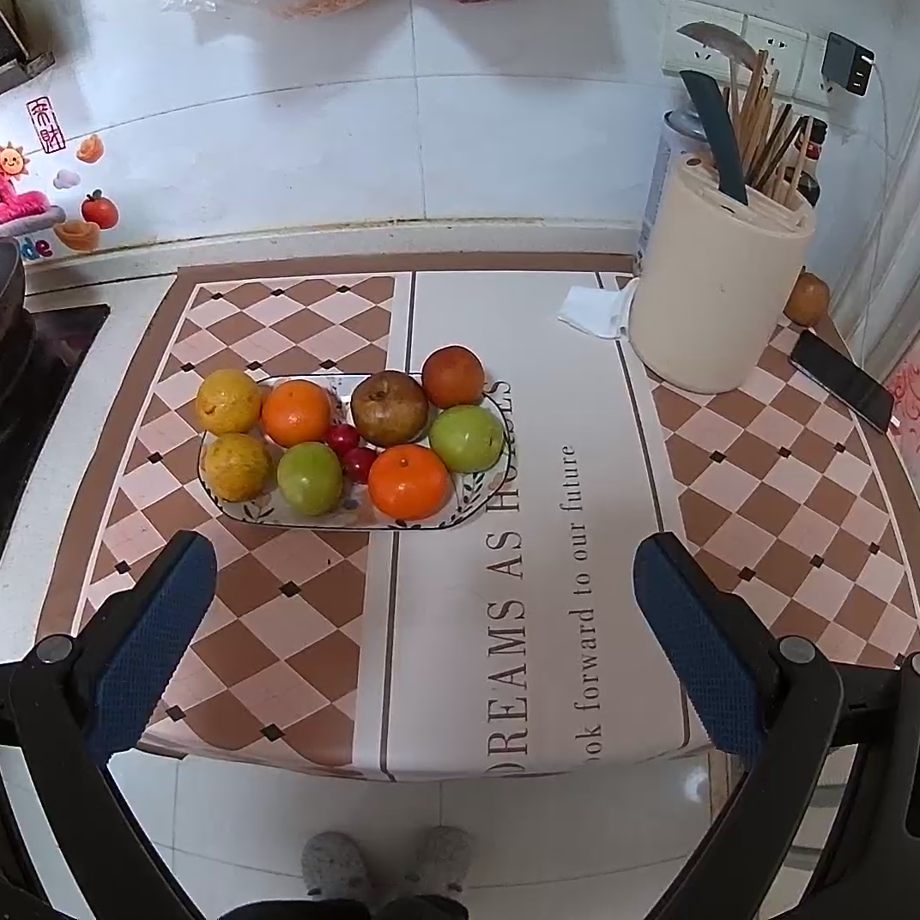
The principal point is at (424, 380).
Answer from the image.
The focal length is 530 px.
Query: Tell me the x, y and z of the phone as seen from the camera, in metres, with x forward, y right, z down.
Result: [0.477, 0.494, -0.008]
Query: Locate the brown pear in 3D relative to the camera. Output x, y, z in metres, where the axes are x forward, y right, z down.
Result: [0.427, -0.026, 0.016]
